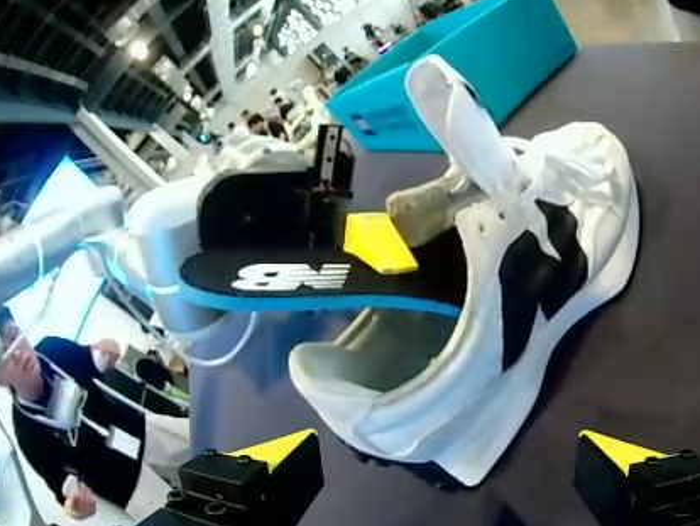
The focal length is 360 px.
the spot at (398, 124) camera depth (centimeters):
51
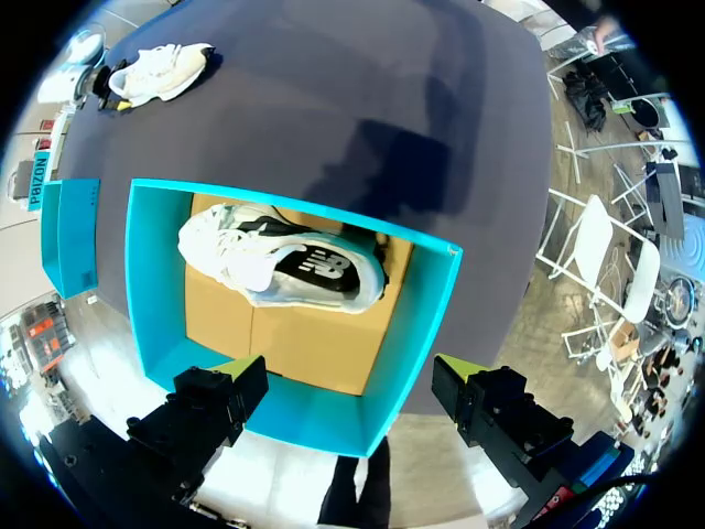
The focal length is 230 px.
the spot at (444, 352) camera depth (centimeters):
36
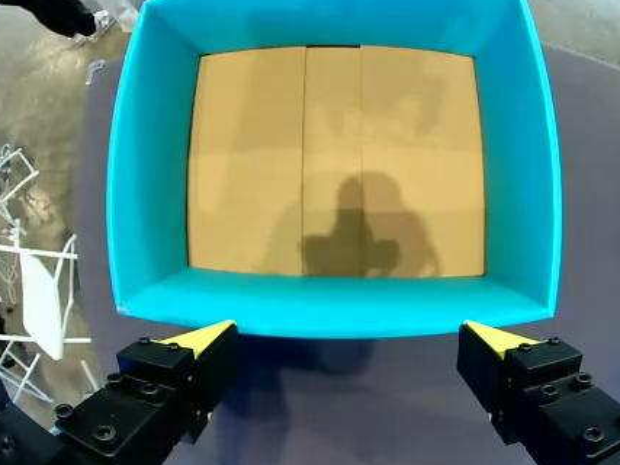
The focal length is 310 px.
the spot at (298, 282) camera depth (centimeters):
32
